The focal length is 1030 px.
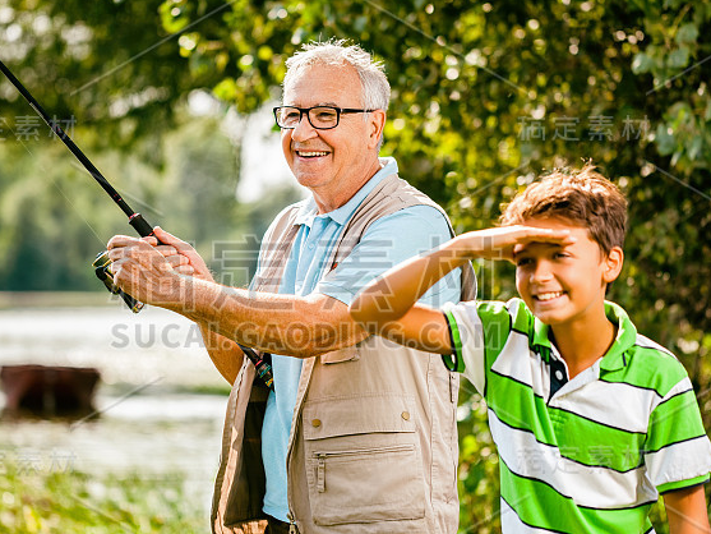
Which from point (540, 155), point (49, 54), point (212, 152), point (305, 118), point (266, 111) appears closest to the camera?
point (305, 118)

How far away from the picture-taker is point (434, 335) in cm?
191

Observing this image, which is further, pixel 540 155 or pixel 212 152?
pixel 212 152

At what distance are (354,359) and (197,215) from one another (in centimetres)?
1753

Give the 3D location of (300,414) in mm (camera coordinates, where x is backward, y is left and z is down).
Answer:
(-2167, 116, 311)

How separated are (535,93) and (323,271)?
2042 millimetres

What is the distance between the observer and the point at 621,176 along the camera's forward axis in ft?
12.9

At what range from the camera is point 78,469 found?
25.3ft

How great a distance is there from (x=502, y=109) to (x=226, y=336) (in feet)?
7.19

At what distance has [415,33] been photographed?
401cm

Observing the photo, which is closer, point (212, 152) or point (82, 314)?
point (212, 152)

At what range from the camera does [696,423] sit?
5.85 ft

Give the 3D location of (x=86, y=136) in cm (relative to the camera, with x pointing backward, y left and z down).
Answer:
(-985, 259, -126)

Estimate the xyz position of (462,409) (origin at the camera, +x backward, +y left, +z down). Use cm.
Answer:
(-375, -39, 52)

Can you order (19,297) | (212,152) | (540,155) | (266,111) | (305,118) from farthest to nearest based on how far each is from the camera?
(19,297) → (212,152) → (266,111) → (540,155) → (305,118)

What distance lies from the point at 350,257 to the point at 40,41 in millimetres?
7669

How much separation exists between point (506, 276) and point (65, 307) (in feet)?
114

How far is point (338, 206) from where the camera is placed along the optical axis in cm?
233

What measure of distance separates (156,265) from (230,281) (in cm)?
244

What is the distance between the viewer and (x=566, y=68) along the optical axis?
156 inches

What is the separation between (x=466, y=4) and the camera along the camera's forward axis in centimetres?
400

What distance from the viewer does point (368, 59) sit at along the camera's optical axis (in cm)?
233

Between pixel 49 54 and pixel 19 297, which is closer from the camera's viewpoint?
pixel 49 54
